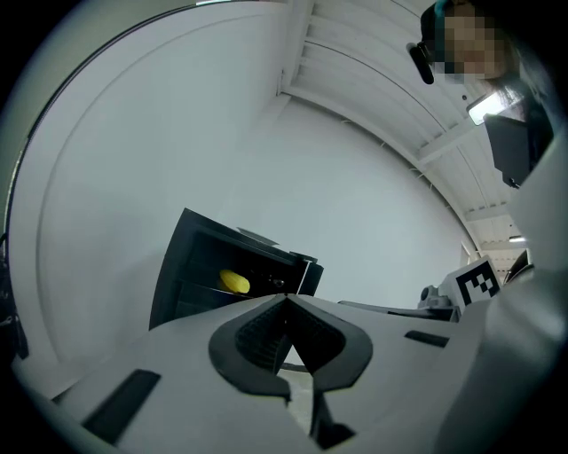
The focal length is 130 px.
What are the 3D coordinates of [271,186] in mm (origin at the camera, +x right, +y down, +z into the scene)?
(-111, -331, 1079)

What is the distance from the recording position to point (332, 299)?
3.443 ft

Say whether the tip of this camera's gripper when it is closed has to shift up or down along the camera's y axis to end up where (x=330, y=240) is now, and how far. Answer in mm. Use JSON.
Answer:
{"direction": "down", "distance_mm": 68}

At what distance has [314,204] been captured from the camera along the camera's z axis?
1.112 m

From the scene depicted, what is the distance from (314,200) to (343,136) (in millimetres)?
872

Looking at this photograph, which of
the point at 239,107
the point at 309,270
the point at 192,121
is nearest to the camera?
the point at 309,270

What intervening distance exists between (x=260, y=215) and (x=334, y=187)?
0.706 m

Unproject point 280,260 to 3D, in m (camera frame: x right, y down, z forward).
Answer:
(-0.013, 0.096, 0.372)

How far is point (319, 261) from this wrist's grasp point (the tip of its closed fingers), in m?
1.025

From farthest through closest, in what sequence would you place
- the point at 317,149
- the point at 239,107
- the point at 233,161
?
the point at 317,149
the point at 233,161
the point at 239,107

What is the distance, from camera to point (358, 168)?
3.986ft

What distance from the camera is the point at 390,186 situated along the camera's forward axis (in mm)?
1254

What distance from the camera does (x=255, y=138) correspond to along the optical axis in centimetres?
107.6

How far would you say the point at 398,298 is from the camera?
3.716 feet

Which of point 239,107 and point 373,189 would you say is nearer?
point 239,107

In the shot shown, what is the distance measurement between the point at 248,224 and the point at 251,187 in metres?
0.308

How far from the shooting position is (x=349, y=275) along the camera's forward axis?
108.9cm

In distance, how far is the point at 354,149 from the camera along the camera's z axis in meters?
1.240

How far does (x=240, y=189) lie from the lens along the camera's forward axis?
104.2 cm

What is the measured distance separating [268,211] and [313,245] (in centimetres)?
45.9

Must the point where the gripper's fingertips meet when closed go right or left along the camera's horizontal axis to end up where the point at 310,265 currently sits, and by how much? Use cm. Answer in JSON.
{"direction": "right", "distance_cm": 6.8}

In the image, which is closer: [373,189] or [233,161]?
[233,161]

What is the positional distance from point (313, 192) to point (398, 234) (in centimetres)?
106.0

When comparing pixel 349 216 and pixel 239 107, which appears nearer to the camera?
pixel 239 107

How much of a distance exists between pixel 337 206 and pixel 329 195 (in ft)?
0.390

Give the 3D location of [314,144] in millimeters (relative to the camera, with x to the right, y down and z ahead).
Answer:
(295, -802, 1179)

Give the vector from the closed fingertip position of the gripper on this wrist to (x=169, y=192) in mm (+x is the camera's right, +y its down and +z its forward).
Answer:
(-596, -225, 438)
